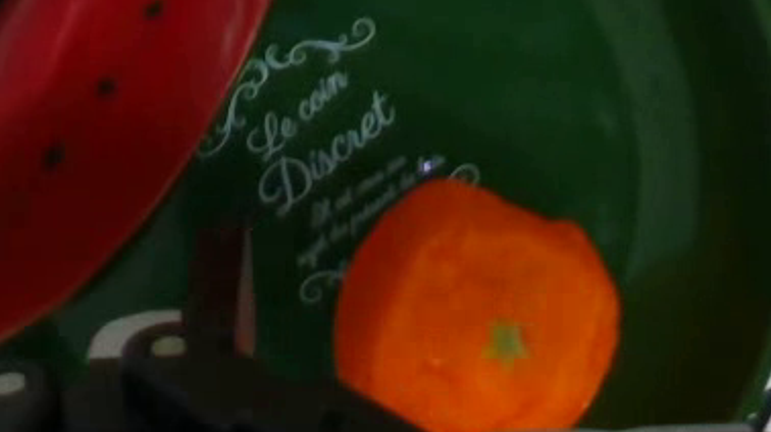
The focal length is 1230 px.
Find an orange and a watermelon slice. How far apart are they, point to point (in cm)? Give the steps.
Orange: at (480, 312), depth ≈ 25.0 cm
Watermelon slice: at (84, 100), depth ≈ 24.6 cm
Offset in the image plane ≈ 9.0 cm
Depth offset = 25.0 - 24.6 = 0.4 cm
Straight-line distance = √(offset in the image plane² + depth offset²) = √(9.0² + 0.4²) = 9.0 cm
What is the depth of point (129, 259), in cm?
29.8
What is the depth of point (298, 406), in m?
0.117
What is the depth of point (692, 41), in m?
0.282
